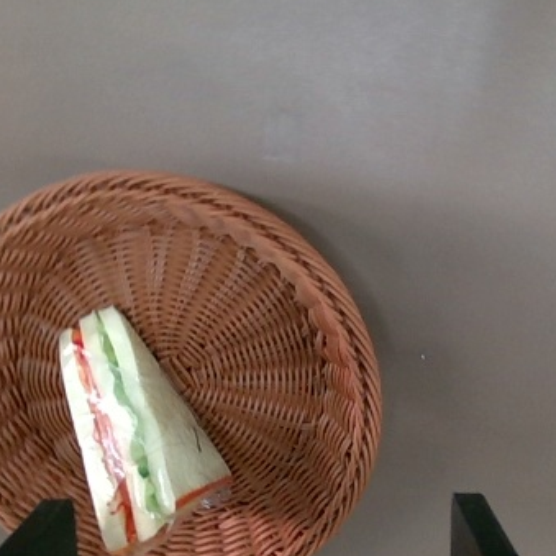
Q: If I wanted my jaws lined up with the sandwich located at 130,425, how far would I slide sideways? I need it in cm.
A: left: 9.0
Q: How far must I push the gripper forward so the fingertips line up with the sandwich located at 130,425? I need it in cm. Leave out the unit.
A: 20.2
Q: With a tolerance of 3 centimeters, is the gripper pointed at the reddish-brown wicker basket located at 269,296?
A: Yes
